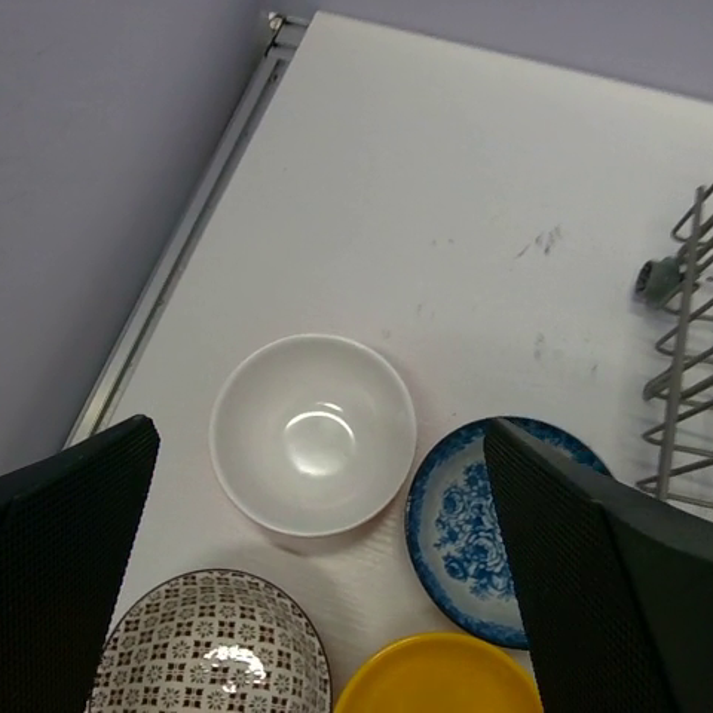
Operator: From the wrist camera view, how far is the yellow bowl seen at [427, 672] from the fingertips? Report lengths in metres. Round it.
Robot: Around 0.21 m, I'd say.
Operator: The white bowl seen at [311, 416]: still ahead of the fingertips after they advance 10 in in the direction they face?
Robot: no
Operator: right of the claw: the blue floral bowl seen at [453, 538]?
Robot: yes
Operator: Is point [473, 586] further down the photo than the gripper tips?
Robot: Yes.
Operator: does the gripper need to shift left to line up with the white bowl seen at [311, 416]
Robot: yes
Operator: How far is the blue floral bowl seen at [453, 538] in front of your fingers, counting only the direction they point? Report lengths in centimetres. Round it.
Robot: Approx. 6 cm.
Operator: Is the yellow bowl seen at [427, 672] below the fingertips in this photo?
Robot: Yes.
